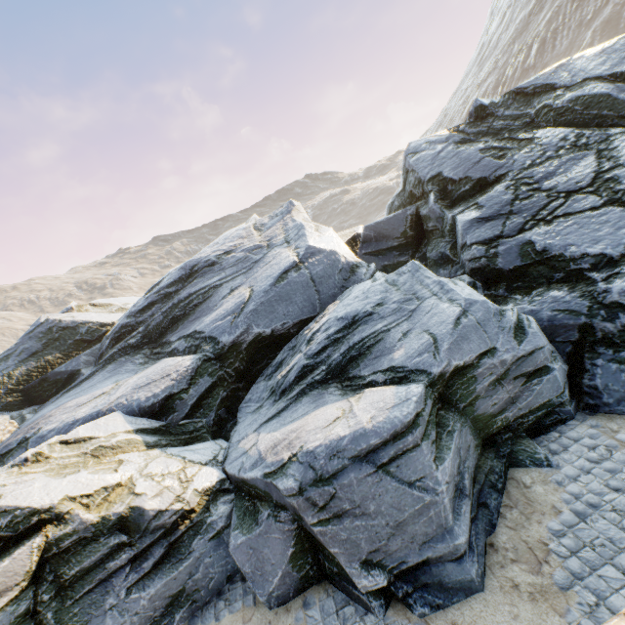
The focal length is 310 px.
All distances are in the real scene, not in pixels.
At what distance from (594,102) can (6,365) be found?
81.7 feet

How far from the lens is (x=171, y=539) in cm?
567

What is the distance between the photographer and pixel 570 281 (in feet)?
21.8

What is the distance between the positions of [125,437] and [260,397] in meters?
3.21

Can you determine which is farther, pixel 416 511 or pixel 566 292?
pixel 566 292

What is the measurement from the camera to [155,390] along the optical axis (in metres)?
8.05

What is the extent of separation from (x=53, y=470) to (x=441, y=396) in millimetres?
7450

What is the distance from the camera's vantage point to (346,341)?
24.2ft

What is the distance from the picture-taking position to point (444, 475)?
454 centimetres

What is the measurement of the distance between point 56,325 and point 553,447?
2107 cm

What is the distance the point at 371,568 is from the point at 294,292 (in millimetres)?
7124

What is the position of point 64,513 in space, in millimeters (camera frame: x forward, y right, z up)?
(5289, -4190, -3397)

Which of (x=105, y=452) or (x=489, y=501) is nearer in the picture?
(x=489, y=501)

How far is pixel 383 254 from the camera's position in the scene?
1386 cm

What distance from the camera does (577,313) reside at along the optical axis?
615cm

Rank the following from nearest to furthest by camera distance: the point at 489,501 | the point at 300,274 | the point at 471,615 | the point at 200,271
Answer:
the point at 471,615, the point at 489,501, the point at 300,274, the point at 200,271

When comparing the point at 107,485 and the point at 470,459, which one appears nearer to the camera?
the point at 470,459

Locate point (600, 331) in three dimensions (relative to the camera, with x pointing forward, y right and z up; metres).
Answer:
(6.00, 5.52, -0.37)

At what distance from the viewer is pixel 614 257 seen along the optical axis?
5.96 metres

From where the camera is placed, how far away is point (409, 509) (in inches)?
175

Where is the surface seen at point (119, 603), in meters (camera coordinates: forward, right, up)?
(5.14, -3.17, -4.78)

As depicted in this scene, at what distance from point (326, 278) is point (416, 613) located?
26.6ft

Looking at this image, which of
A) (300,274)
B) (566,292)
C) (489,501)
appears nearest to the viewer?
(489,501)
